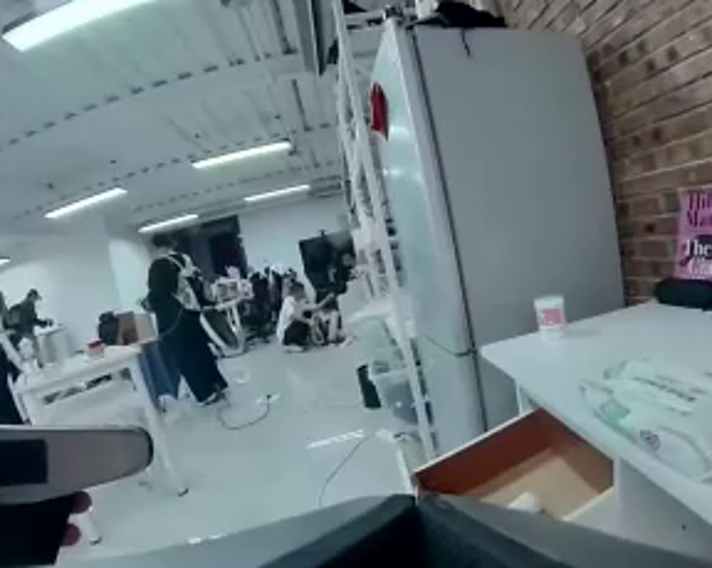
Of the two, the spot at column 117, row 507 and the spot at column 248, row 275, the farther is the spot at column 248, row 275.
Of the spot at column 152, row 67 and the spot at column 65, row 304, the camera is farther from the spot at column 65, row 304.
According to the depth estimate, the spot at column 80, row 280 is 4.65 meters from the camera.
